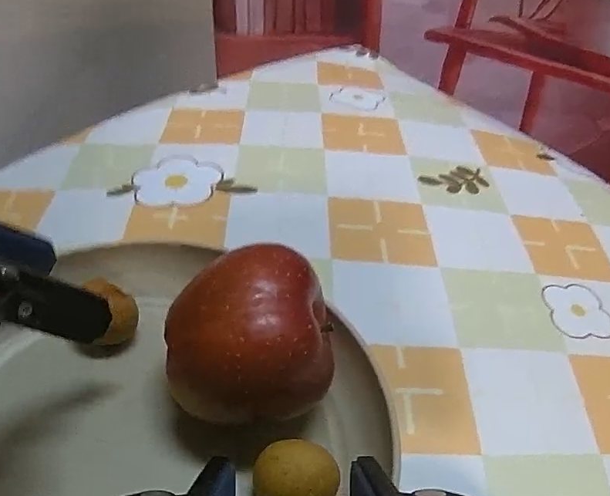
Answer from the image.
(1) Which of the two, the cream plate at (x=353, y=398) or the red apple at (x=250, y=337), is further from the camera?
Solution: cream plate
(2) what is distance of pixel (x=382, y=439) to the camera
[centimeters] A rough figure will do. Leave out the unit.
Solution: 18
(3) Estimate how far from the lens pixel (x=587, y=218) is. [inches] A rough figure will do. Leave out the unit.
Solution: 13
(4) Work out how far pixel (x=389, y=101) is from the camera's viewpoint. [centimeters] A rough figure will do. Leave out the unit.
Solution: 44
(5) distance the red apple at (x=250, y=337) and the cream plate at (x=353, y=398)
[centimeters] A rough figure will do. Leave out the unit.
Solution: 5
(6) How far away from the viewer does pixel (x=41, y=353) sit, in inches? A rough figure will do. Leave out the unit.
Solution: 9
